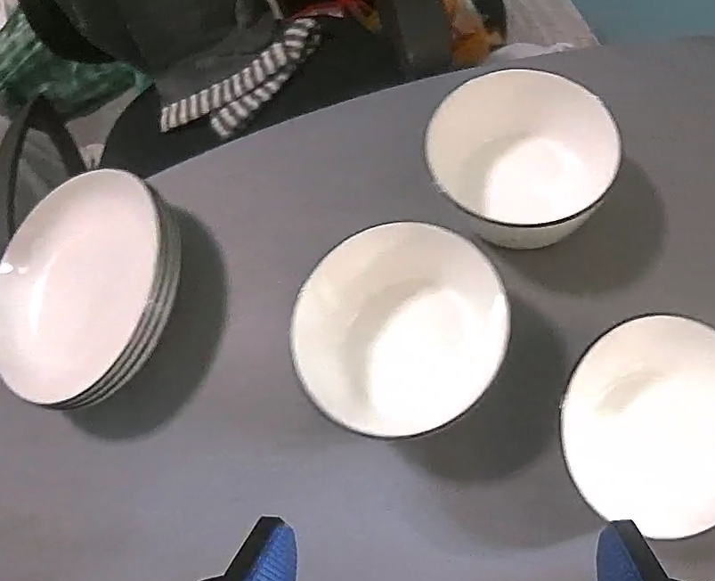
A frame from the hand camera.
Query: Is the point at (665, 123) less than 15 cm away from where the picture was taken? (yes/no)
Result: no
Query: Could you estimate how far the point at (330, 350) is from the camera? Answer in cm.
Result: Approximately 30.4 cm.
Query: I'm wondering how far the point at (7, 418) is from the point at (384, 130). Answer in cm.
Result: roughly 37.5 cm
